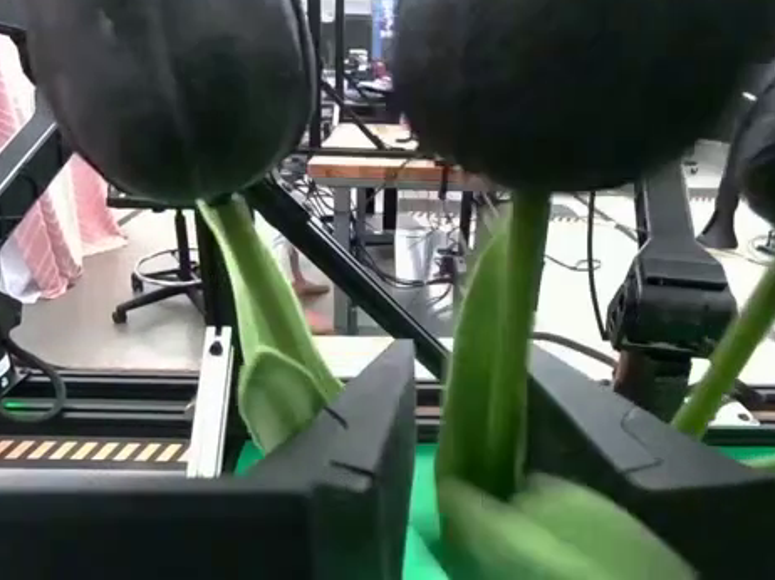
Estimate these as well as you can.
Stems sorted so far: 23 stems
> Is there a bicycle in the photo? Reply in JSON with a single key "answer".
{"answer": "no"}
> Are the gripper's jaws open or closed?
Partly open
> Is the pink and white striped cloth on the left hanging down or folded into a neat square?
The striped cloth is hanging down.
> The green stem at (509, 362) within 1 centimetre of the fingers' ends? (yes/no)
No
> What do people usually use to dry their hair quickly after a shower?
A hair dryer
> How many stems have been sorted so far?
23 stems have been sorted so far.
